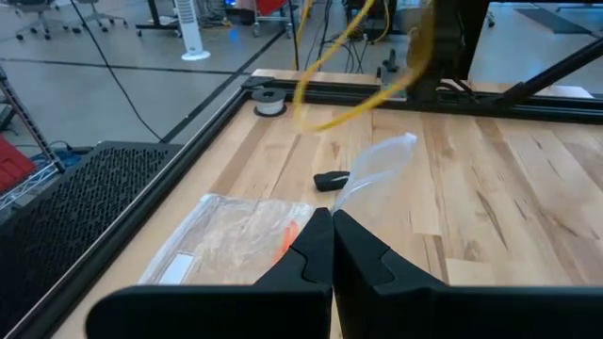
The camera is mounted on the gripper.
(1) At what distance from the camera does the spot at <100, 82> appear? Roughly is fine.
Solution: About 288 cm
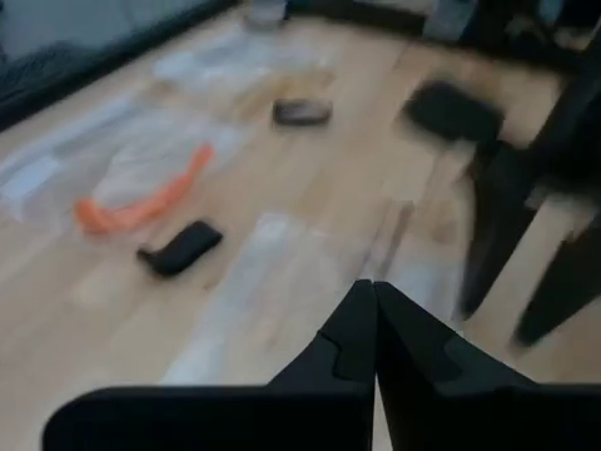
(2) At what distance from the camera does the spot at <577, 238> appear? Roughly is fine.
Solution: About 18 cm
